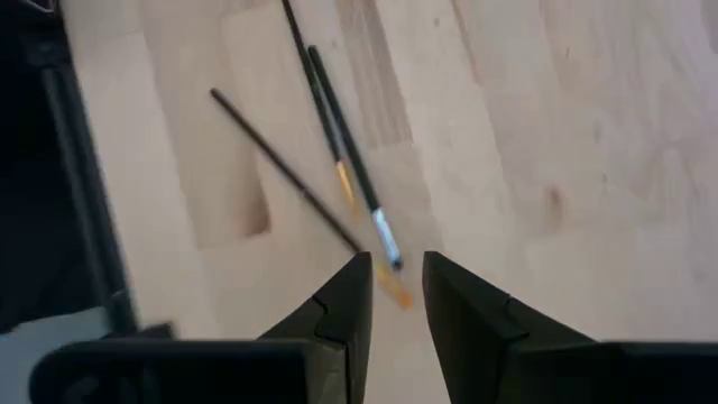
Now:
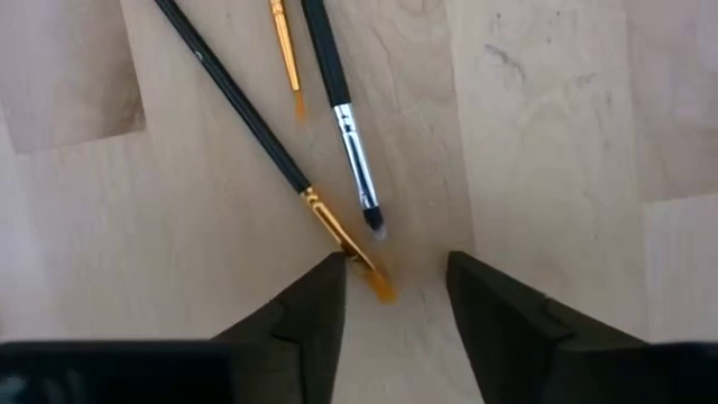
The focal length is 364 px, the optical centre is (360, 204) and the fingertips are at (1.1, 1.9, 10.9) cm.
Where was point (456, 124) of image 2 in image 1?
[432, 213]
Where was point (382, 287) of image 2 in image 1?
[404, 300]
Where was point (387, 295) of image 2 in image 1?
[406, 304]
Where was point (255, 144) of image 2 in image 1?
[332, 236]
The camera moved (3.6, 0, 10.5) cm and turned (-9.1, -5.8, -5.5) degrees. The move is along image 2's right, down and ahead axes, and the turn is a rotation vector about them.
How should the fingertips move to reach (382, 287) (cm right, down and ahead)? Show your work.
Match in image 1: (404, 300)
Lens distortion: small
Corrected for the turn = (404, 300) rotated by (9.1, 5.8, 5.5) degrees = (434, 247)
Parallax in x = 434 - 382 = 52 px
Pixels from centre = 434 - 360 = 74 px
Depth = (focal length * move right - pixels from centre * move ahead) / parallax = (364 * 3.6 - 74 * 10.5) / 52 = (1310.4 - 777) / 52 = 533.4 / 52 = 10.3 cm
Right of the camera = (x - centre x) * depth / focal length = (382 - 360) * 10.3 / 364 = 0.6 cm
Down from the camera = (y - centre y) * depth / focal length = (287 - 204) * 10.3 / 364 = 2.3 cm
Offset = (right, down, depth) - fingertips = (0.6, 2.3, 10.3) - (1.1, 1.9, 10.9) = (-0.5, 0.4, -0.6) cm
Is that point where the fingertips would close? yes
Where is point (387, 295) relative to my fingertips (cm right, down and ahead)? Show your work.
Match in image 1: (406, 304)
Lens distortion: small
Corrected for the turn = (406, 304) rotated by (9.1, 5.8, 5.5) degrees = (435, 251)
Parallax in x = 435 - 387 = 48 px
Pixels from centre = 435 - 360 = 75 px
Depth = (focal length * move right - pixels from centre * move ahead) / parallax = (364 * 3.6 - 75 * 10.5) / 48 = (1310.4 - 787.5) / 48 = 522.9 / 48 = 10.9 cm
Right of the camera = (x - centre x) * depth / focal length = (387 - 360) * 10.9 / 364 = 0.8 cm
Down from the camera = (y - centre y) * depth / focal length = (295 - 204) * 10.9 / 364 = 2.7 cm
Offset = (right, down, depth) - fingertips = (0.8, 2.7, 10.9) - (1.1, 1.9, 10.9) = (-0.3, 0.8, 0.0) cm
Is that point where the fingertips would close? yes
